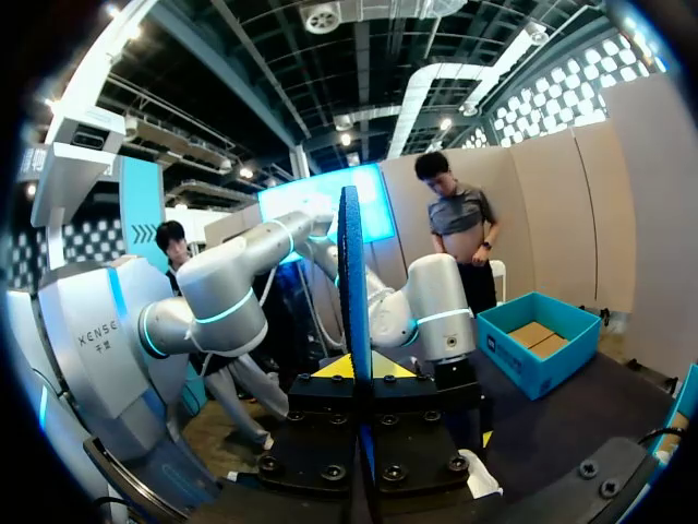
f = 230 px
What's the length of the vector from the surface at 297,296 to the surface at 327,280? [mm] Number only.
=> 337
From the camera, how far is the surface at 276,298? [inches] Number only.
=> 82.5
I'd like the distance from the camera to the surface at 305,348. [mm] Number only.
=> 2206
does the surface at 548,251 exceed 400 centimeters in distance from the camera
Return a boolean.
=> False
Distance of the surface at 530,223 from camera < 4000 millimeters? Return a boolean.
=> True
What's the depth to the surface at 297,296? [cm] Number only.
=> 211.7
